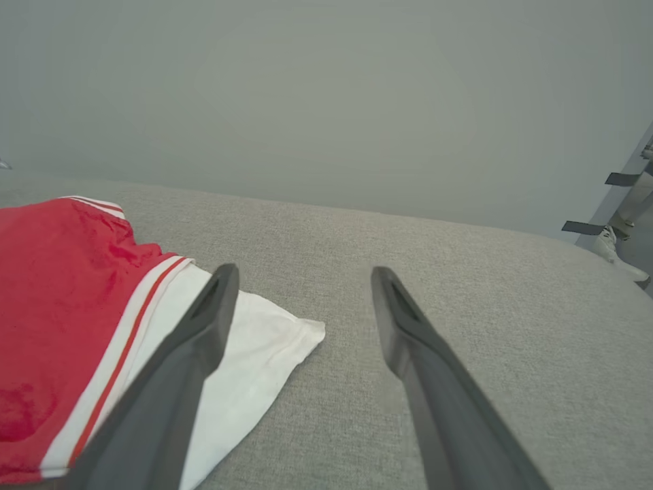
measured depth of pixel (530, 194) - 22.8 in.
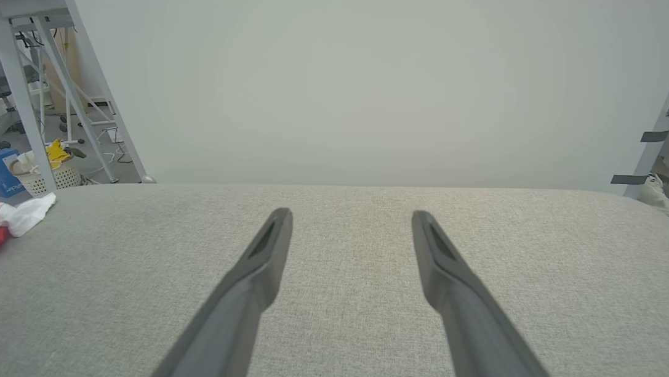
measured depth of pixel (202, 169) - 31.8 in.
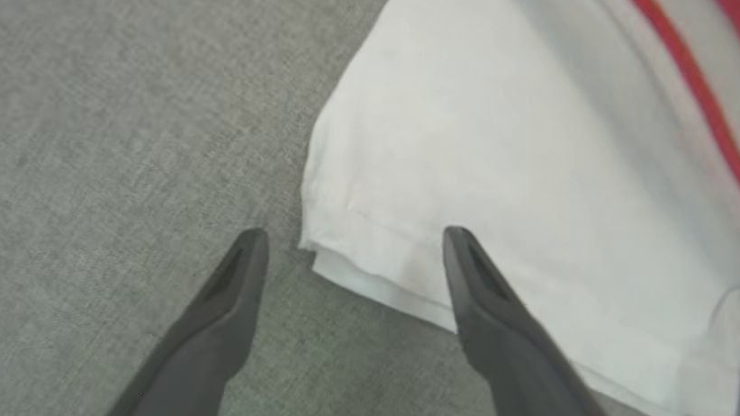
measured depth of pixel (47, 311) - 4.8 in.
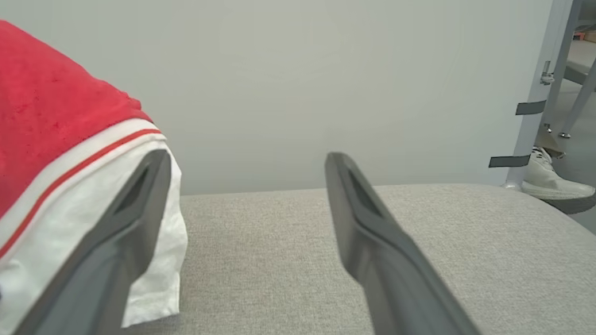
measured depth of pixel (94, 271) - 2.7 in.
